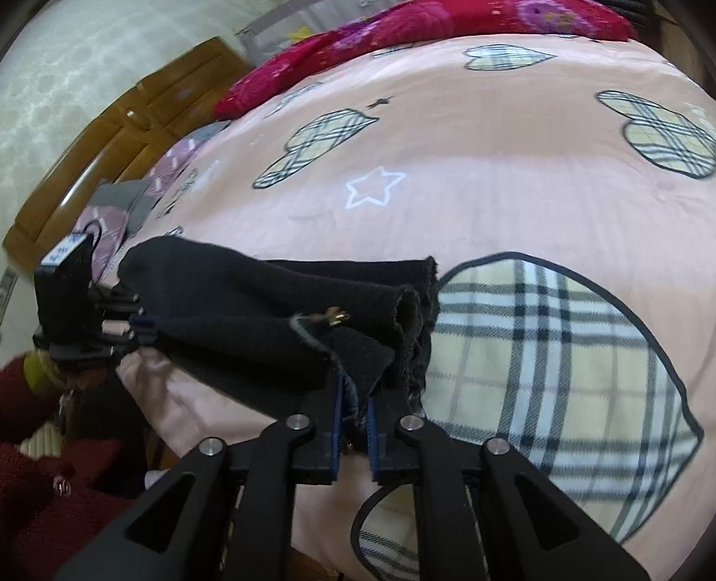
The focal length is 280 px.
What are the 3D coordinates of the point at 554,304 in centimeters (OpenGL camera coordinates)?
(9.9, -0.6, -11.7)

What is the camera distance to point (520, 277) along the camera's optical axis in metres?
0.13

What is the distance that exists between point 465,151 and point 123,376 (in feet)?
1.80

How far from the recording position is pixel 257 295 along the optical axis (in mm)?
185

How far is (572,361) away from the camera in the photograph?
0.10 meters

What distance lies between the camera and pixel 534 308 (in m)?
0.12

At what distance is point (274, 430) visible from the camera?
0.236ft

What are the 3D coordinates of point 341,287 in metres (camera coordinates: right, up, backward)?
(-0.008, 0.001, -0.135)

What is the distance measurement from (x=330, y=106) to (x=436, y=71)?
21.5cm

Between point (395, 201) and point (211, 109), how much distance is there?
5.377 ft

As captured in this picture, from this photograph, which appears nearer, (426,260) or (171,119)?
(426,260)

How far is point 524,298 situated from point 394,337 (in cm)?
7.3

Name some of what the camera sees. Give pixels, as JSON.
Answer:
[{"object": "wooden headboard", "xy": [102, 145]}]

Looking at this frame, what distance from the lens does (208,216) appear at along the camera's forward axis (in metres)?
0.42

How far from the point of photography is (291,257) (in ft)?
0.78

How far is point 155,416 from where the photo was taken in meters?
0.24

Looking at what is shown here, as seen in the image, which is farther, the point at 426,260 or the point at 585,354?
the point at 426,260

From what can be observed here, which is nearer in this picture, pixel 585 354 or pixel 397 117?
pixel 585 354
